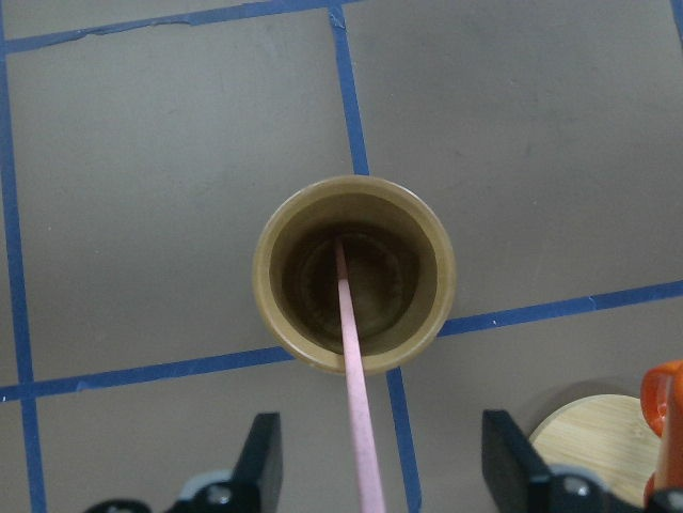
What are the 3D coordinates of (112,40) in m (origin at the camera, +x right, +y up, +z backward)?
(-0.165, 0.150, -0.346)

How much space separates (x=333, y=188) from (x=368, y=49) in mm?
180

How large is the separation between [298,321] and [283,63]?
194 millimetres

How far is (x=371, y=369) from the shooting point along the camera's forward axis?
194mm

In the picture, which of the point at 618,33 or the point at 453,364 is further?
the point at 618,33

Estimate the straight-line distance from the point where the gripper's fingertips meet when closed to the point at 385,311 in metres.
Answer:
0.150

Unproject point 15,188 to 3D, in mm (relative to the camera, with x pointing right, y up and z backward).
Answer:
(-227, 44, -335)

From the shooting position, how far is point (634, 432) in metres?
0.300

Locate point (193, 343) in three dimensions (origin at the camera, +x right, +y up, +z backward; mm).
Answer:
(-101, -59, -322)

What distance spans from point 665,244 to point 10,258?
0.437m

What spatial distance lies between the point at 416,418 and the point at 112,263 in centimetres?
22.4

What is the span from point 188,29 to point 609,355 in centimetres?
36.0

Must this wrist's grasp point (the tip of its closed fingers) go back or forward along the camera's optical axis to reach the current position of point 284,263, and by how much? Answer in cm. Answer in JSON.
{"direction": "forward", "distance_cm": 8.7}

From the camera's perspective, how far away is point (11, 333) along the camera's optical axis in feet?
1.064

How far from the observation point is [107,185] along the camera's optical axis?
33.4cm

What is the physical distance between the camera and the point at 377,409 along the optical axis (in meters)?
0.315

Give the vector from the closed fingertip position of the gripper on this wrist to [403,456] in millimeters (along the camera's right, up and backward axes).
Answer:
(25, -69, -153)

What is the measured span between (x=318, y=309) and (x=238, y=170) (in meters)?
0.110

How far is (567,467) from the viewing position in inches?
11.76

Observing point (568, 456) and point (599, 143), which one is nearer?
point (568, 456)

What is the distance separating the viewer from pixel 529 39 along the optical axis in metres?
0.341

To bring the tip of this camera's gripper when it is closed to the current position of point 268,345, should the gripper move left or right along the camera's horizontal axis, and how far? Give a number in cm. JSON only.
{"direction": "left", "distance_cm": 6.2}

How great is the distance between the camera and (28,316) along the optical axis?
1.067 ft

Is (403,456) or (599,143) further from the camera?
(599,143)

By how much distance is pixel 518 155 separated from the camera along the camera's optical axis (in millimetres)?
333
